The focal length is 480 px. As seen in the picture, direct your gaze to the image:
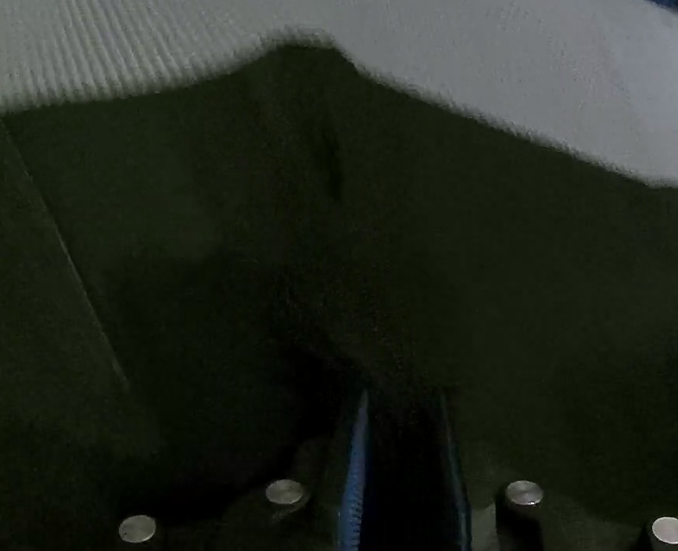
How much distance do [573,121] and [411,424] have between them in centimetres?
20.2

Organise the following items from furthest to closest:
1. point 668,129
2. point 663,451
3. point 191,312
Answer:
1. point 668,129
2. point 663,451
3. point 191,312

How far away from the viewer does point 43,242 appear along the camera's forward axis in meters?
0.131

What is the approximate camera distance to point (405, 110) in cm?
18.9

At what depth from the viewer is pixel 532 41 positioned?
26.9cm

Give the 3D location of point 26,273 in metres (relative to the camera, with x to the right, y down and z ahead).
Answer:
(-0.096, 0.000, 0.125)

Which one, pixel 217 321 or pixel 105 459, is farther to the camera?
pixel 217 321

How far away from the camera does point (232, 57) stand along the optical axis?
196mm

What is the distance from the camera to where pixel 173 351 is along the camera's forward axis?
0.132m

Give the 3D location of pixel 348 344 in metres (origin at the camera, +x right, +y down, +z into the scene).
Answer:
(0.003, 0.021, 0.148)

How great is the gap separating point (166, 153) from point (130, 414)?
3.36 inches

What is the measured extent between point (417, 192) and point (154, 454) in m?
0.126

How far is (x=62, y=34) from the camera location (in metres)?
0.178

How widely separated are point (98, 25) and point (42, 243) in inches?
4.75

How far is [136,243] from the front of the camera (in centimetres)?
14.0

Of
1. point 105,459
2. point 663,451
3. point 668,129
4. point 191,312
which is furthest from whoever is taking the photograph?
point 668,129

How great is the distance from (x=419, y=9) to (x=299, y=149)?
14.6 cm

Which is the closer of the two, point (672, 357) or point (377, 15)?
point (672, 357)

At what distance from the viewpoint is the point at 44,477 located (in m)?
0.104

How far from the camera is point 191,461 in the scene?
12.1 cm

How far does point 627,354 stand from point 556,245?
0.189 feet

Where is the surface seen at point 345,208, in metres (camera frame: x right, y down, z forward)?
(0.002, -0.023, 0.165)

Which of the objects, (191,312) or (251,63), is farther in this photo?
(251,63)
